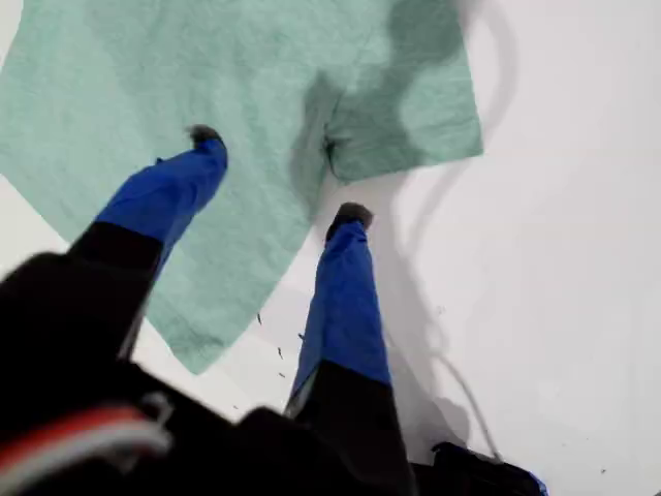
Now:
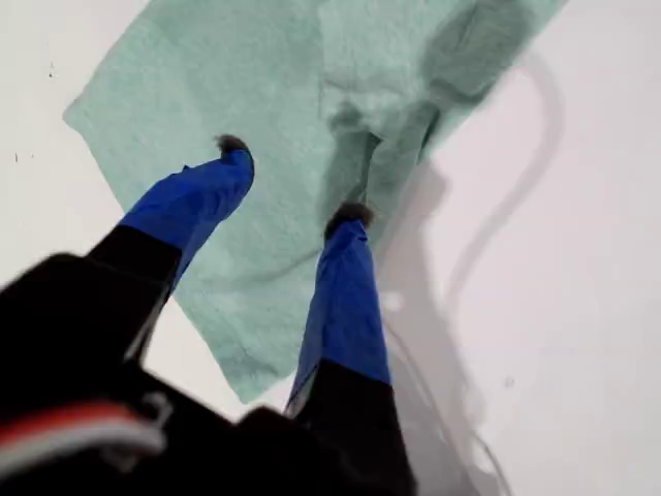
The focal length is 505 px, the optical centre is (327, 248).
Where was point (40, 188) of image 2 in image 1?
out of view
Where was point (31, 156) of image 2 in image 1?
out of view
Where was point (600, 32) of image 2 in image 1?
out of view
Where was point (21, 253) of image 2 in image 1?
out of view
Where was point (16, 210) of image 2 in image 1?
out of view
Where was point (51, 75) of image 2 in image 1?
out of view
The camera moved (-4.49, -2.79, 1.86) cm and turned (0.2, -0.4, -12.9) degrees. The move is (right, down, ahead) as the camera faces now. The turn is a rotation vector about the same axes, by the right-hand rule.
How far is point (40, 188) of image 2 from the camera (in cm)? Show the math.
Match in image 1: out of view, so can't triangulate
Depth ≈ 43.5 cm
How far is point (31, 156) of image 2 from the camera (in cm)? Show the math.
Match in image 1: out of view, so can't triangulate
Depth ≈ 43.3 cm
